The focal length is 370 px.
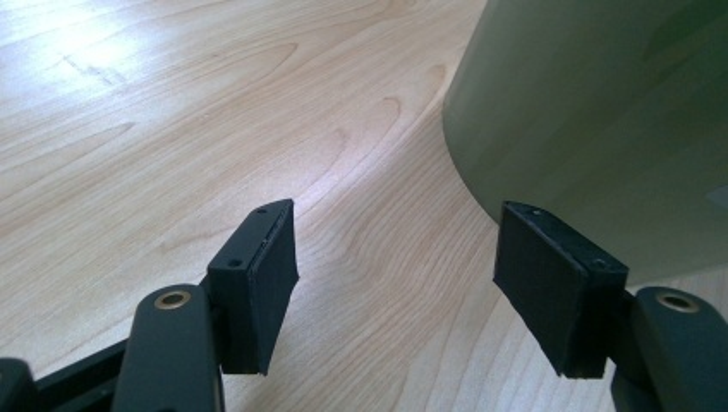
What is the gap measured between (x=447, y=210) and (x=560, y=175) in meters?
0.05

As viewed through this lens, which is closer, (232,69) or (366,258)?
(366,258)

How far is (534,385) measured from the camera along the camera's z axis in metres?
0.15

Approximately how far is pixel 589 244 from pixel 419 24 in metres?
0.22

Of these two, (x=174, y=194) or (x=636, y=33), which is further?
(x=174, y=194)

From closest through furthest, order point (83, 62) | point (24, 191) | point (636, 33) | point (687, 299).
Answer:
point (687, 299), point (636, 33), point (24, 191), point (83, 62)

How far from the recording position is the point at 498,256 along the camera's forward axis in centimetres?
10.8

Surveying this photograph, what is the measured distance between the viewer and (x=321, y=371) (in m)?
0.13

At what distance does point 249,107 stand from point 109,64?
0.221 ft

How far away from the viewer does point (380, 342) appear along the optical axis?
0.14 meters

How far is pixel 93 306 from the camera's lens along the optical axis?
0.12 metres

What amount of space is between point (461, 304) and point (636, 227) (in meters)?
0.07

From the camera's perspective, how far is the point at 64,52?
172 millimetres

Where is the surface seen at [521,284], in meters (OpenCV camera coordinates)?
(0.039, 0.019, 0.092)

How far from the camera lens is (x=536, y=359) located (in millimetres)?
153

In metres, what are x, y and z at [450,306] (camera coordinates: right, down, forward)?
(0.036, 0.042, 0.156)

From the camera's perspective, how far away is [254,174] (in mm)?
164
